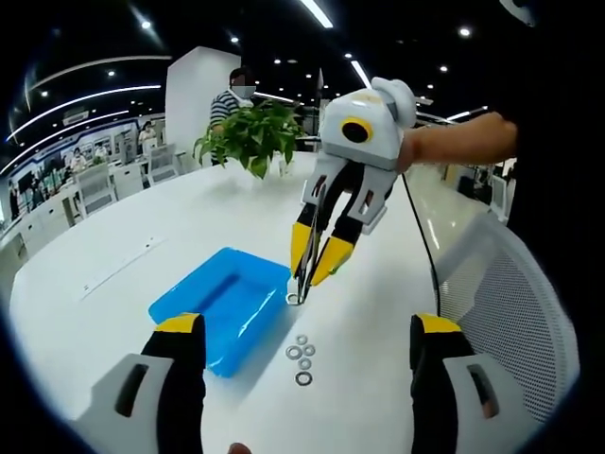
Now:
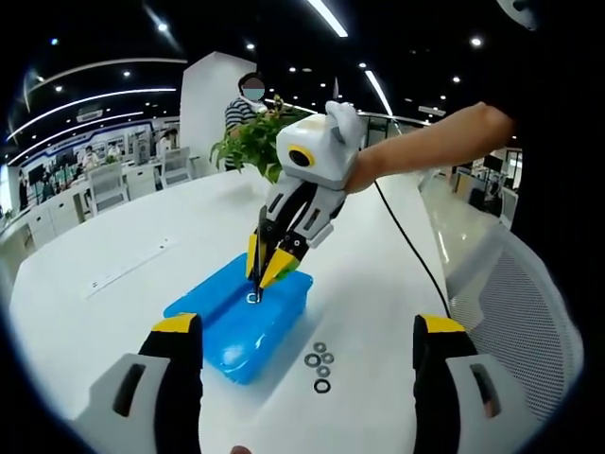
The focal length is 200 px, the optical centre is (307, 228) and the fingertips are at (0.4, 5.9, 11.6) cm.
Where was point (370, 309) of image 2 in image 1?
[353, 300]
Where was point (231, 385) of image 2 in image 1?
[214, 378]
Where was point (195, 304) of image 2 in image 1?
[179, 300]
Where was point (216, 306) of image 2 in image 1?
[200, 302]
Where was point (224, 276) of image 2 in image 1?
[206, 271]
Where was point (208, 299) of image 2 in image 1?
[191, 294]
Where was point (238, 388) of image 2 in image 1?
[221, 381]
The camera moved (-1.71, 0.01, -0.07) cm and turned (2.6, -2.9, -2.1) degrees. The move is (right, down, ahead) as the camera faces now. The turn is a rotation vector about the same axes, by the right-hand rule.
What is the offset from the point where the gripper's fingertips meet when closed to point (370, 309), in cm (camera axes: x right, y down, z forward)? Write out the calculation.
Match in image 1: (353, 300)
Lens distortion: small
With the camera's turn undone = (353, 300) rotated by (-2.6, 2.9, 2.1) degrees = (362, 313)
Disparity in x = 362 - 370 = -8 px, too small to triangulate
Estimated depth ≈ 27.5 cm
Right of the camera ≈ 9.6 cm
Down from the camera ≈ 12.4 cm
Offset = (right, down, depth) - fingertips = (9.6, 12.4, 27.5) - (0.4, 5.9, 11.6) = (9.2, 6.5, 15.9) cm
Is that point where the fingertips would close? no
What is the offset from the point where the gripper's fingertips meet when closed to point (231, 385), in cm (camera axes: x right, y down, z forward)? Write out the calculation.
Match in image 1: (214, 378)
Lens distortion: too large to triangulate
Estimated depth ≈ 15.6 cm
Right of the camera ≈ -8.3 cm
Down from the camera ≈ 17.1 cm
Offset = (right, down, depth) - fingertips = (-8.3, 17.1, 15.6) - (0.4, 5.9, 11.6) = (-8.7, 11.2, 4.0) cm
Is that point where the fingertips would close? no
